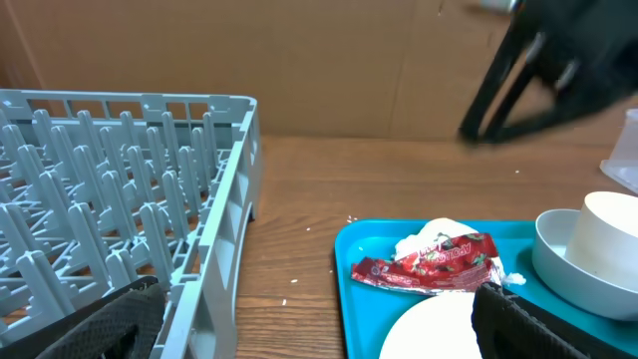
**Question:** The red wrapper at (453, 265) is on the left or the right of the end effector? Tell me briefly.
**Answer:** It's right for the red wrapper.

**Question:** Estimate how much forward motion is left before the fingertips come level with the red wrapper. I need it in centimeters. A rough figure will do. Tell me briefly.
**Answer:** 16 centimeters along the approach axis.

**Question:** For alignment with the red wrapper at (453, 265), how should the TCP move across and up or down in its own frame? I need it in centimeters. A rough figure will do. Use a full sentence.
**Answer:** It's 12 centimeters right and 13 centimeters down in the gripper's frame.

